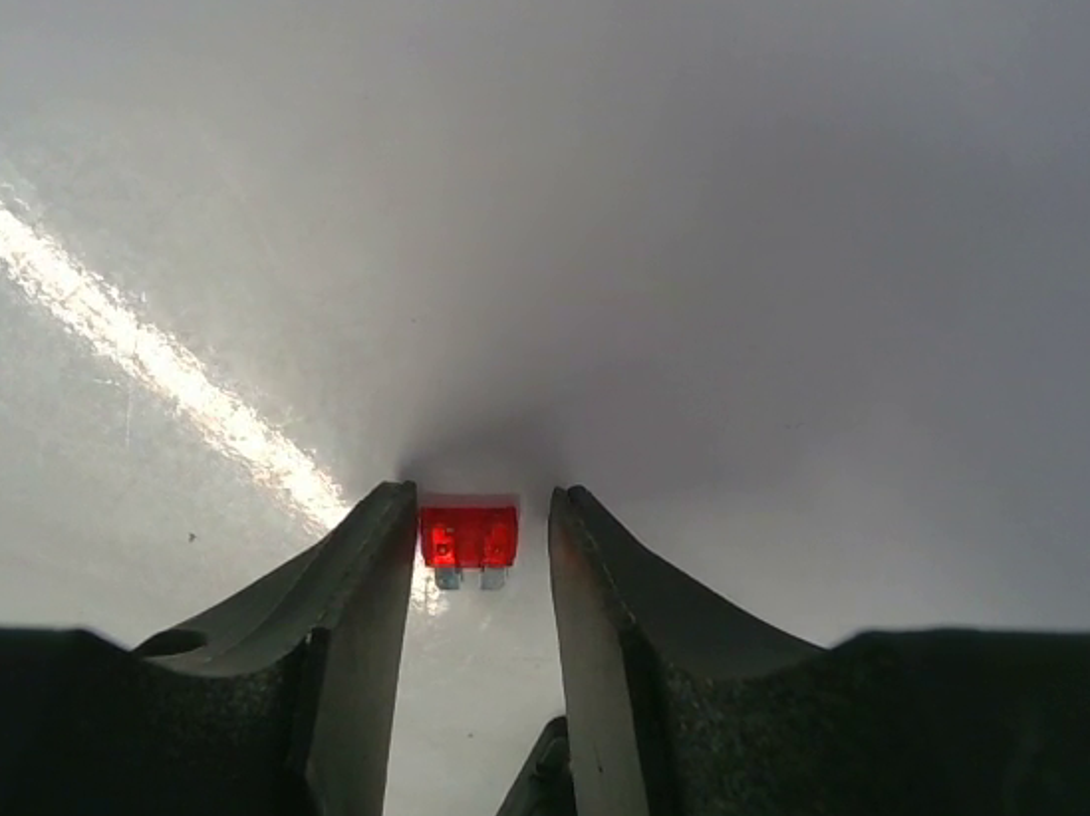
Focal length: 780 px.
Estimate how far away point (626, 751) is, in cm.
6.5
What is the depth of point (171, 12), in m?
0.118
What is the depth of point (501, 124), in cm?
12.5
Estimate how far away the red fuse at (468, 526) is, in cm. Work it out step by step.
Actual size: about 1.4 cm
Opposite edges: (468, 497), (468, 568)
Size in pixels = 568 - 497 = 71 px
Depth = focal length * actual size / size in pixels = 780 * 1.4 / 71 = 15.4 cm
